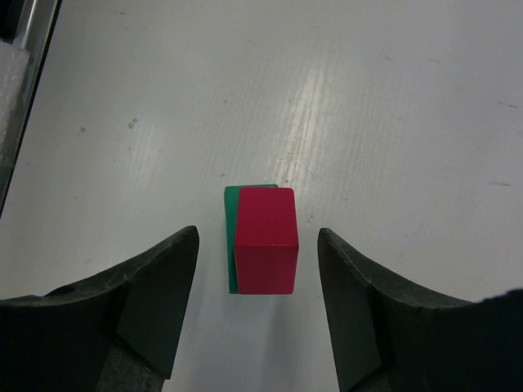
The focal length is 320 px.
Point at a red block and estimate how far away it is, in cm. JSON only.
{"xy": [265, 241], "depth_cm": 14.6}
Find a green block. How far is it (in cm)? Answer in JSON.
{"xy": [231, 195], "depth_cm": 18.3}
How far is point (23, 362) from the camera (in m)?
0.05
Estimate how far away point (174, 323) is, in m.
0.12
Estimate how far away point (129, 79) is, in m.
0.26
